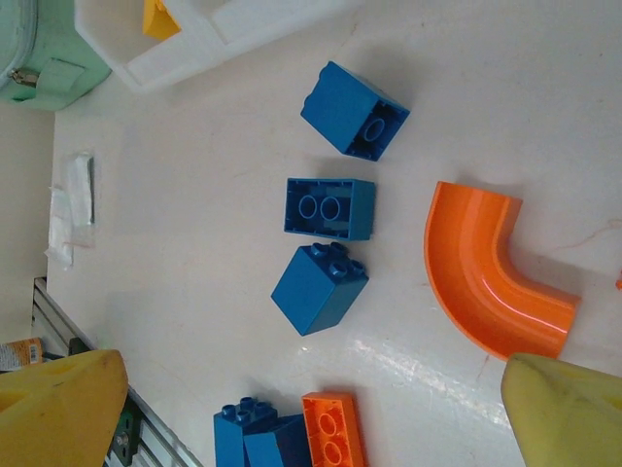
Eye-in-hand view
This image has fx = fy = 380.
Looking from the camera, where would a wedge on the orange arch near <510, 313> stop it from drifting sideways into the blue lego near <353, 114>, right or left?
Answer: Left.
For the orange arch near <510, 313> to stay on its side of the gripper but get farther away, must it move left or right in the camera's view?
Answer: Right.
